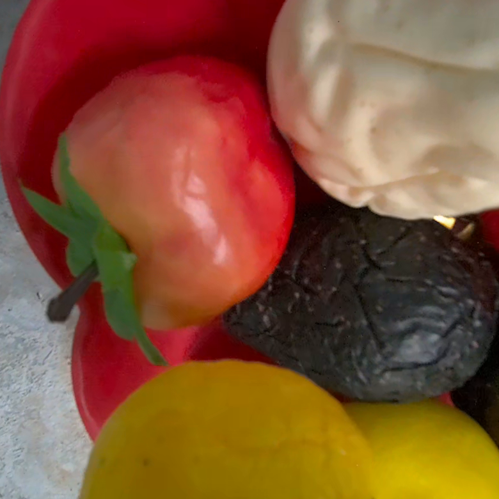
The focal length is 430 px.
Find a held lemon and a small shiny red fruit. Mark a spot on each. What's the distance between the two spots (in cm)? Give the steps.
Held lemon: at (223, 492), depth ≈ 6.3 cm
Small shiny red fruit: at (178, 188), depth ≈ 8.6 cm
Offset in the image plane ≈ 4.5 cm
Depth offset = 8.6 − 6.3 = 2.3 cm
Distance = √(offset in the image plane² + depth offset²) = √(4.5² + 2.3²) = 5.1 cm
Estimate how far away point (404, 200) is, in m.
0.10
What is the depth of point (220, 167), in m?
0.09
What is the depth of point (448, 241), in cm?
11.5
